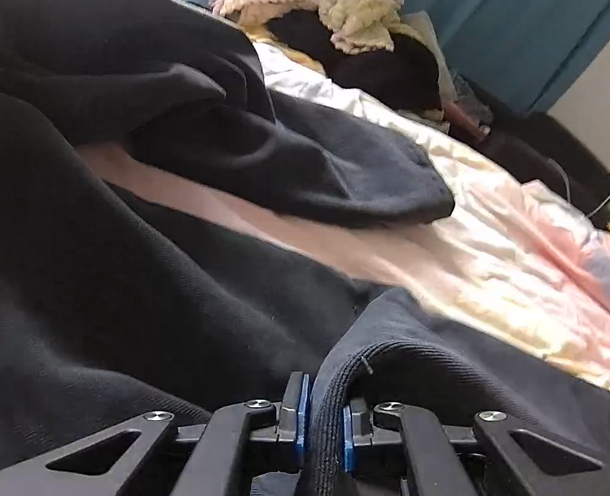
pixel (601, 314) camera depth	59 centimetres.
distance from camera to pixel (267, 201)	32 centimetres.
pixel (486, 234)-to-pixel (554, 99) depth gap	129 centimetres.
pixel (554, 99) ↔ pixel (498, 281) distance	181 centimetres.
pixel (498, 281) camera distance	48 centimetres.
